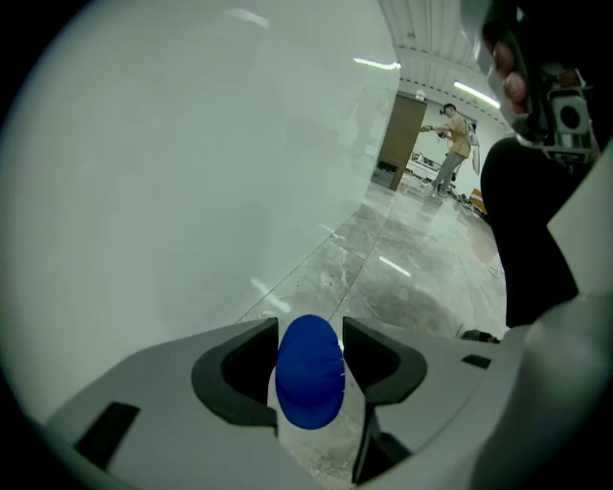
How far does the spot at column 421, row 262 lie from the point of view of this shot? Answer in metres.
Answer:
I'd say 0.42 m.
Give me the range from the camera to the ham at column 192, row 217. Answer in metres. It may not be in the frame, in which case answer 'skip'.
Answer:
skip
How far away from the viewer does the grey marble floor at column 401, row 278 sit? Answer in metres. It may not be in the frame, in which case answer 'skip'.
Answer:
The depth is 0.36 m.
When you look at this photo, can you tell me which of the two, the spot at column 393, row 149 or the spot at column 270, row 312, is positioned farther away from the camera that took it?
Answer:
That's the spot at column 393, row 149.
